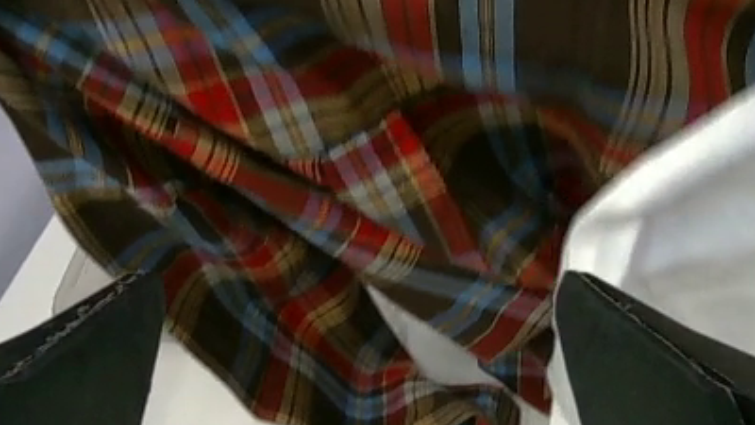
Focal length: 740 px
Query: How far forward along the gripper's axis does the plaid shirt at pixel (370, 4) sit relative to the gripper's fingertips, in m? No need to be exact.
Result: 0.14 m more.
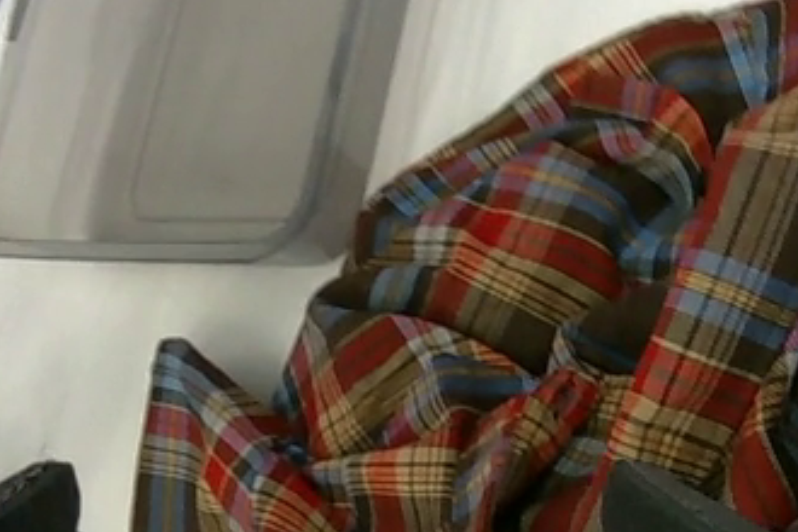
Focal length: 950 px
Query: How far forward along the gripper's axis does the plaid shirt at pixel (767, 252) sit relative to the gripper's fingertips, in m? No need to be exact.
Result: 0.14 m more.
